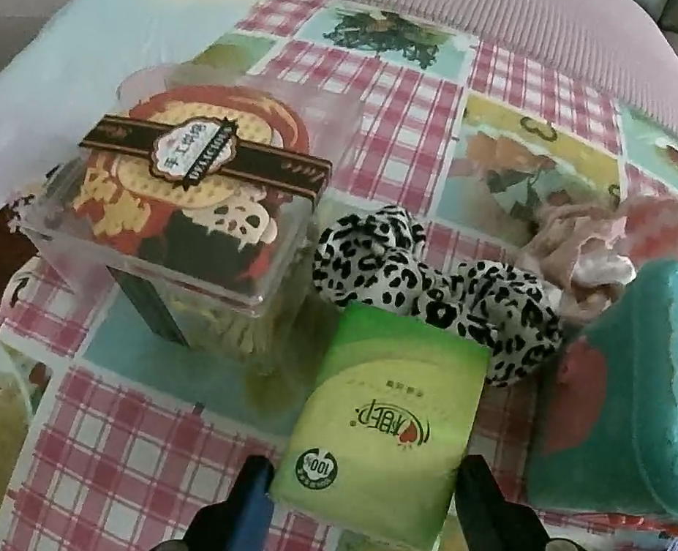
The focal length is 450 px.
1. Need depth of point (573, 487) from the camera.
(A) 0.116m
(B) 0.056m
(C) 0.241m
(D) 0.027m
(A)
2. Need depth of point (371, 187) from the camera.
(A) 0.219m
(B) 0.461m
(A)
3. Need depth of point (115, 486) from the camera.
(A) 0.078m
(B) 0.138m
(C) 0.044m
(B)
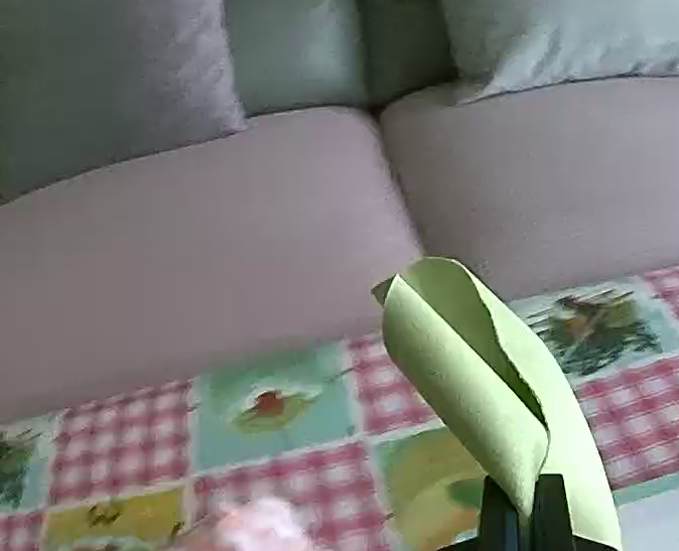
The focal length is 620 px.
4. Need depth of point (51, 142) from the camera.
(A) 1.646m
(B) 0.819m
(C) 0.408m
(B)
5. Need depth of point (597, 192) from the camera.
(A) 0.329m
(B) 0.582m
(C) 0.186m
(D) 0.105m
(B)
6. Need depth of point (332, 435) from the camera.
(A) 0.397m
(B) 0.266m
(A)
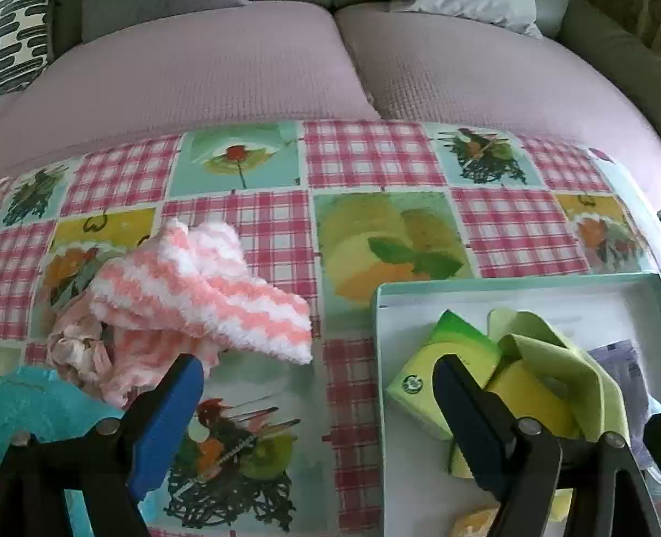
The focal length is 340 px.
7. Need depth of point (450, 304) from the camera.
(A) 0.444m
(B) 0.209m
(B)
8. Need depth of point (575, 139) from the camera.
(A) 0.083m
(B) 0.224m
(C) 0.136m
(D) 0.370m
(D)
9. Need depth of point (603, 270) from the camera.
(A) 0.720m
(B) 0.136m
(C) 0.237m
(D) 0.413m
(C)
